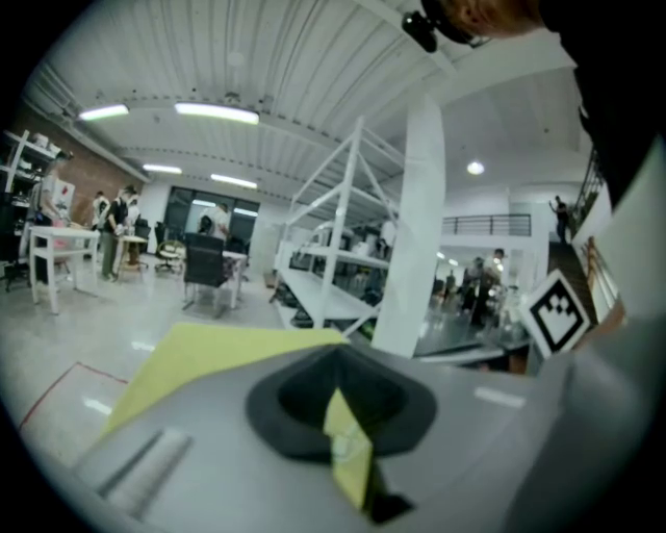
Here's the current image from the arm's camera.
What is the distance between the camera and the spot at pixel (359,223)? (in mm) 1738 mm
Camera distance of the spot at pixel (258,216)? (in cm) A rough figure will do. 471 cm
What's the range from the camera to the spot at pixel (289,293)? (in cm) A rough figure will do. 221 cm
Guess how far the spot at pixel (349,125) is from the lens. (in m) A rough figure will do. 1.77 m
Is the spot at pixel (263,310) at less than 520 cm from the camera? Yep
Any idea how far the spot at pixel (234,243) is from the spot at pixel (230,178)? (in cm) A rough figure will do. 169 cm
